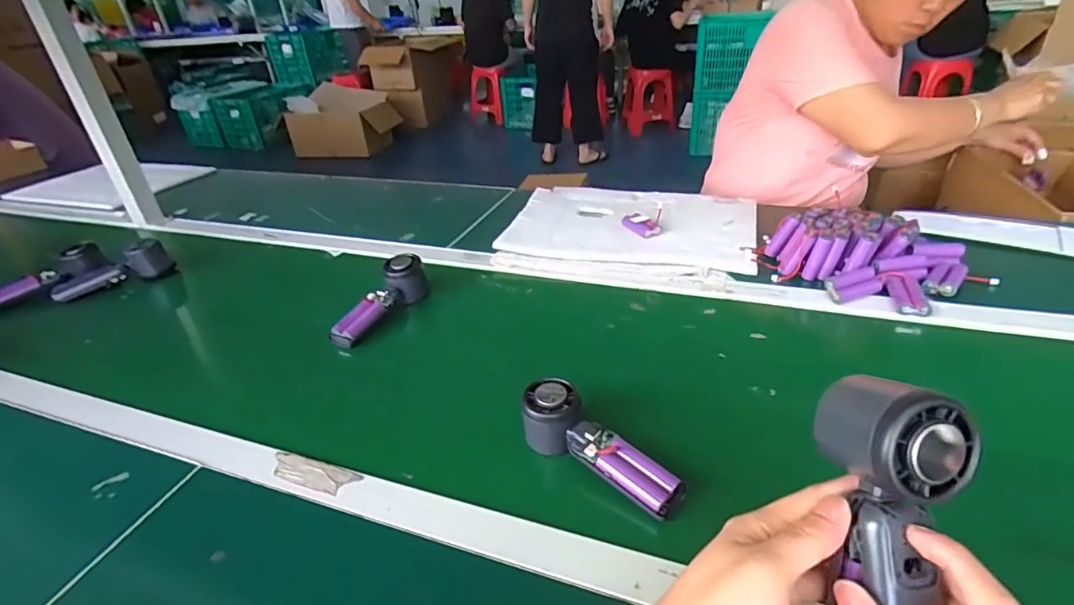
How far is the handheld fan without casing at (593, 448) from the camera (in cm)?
49.2
